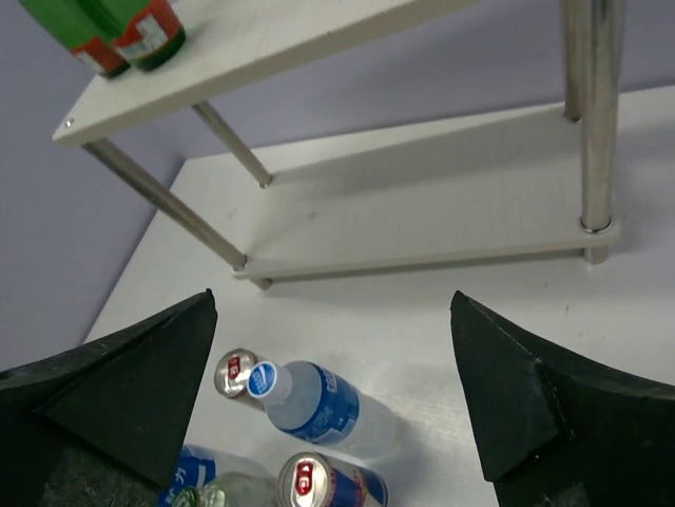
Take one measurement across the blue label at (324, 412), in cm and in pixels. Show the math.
Physical size ~ 5.9 cm
Endpoints: (312, 442), (341, 377)
Apparent size = sqrt((341 - 312)**2 + (442 - 377)**2) = 71 px
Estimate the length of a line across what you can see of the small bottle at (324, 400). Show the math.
Physical size ~ 5.9 cm
Endpoints: (307, 441), (336, 375)
Apparent size = sqrt((336 - 307)**2 + (441 - 375)**2) = 72 px
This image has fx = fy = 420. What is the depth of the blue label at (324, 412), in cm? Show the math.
Distance = focal length * physical size / apparent size = 420 * 5.9 / 71 = 34.9 cm
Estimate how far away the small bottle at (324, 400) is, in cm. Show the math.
Distance = focal length * physical size / apparent size = 420 * 5.9 / 72 = 34.4 cm
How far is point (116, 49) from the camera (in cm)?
36.6
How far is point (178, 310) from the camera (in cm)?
12.1
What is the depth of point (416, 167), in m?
0.569
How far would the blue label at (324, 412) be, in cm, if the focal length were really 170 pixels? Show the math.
Distance = focal length * physical size / apparent size = 170 * 5.9 / 71 = 14.1 cm
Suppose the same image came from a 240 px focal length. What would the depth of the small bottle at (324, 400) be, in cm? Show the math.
Distance = focal length * physical size / apparent size = 240 * 5.9 / 72 = 19.7 cm
